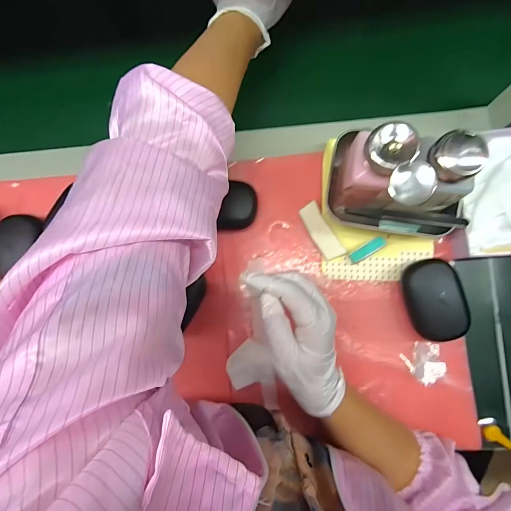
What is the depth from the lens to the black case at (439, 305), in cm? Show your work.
Edge pixels: (422, 260), (448, 341)
Real span across the view ≈ 9.2 cm
Span in pixels = sqrt((448 - 422)^2 + (341 - 260)^2) = 85 px
Focal length ≈ 330 px
Depth = focal length * real span / span in pixels = 330 * 9.2 / 85 = 35.7 cm
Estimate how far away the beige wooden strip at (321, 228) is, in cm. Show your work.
Edge pixels: (304, 206), (336, 257)
Real span across the view ≈ 7.1 cm
Span in pixels = sqrt((336 - 304)^2 + (257 - 206)^2) = 60 px
Depth = focal length * real span / span in pixels = 330 * 7.1 / 60 = 39.0 cm
